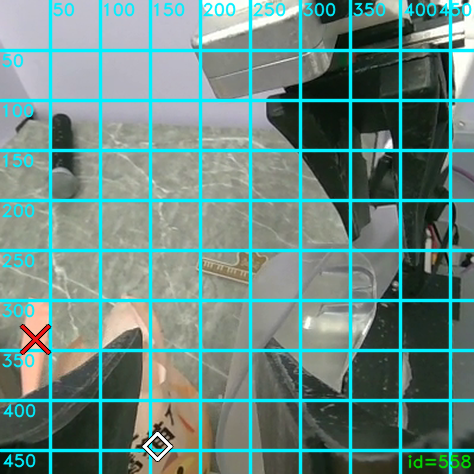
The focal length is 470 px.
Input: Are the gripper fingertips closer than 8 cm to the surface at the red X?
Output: no
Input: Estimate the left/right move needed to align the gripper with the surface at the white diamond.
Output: left 4.0 cm
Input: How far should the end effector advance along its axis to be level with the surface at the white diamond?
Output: about 5.1 cm
